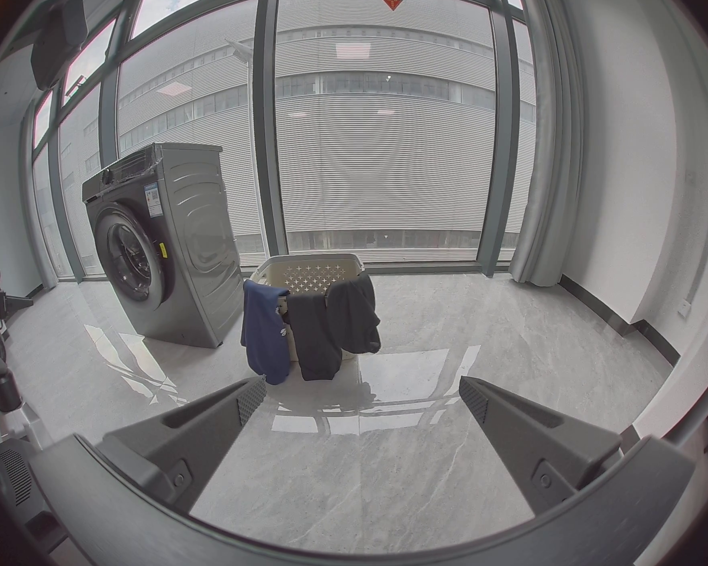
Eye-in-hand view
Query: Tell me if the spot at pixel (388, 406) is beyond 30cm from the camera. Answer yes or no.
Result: Yes.
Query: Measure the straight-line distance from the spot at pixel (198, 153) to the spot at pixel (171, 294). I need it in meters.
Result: 0.564m.
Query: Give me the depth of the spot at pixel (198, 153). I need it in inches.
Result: 24.0in.
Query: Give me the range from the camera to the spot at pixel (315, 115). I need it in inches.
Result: 39.3in.
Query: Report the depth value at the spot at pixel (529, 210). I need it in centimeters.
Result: 103.7cm.
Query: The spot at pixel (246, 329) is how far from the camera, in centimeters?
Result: 63.0cm.
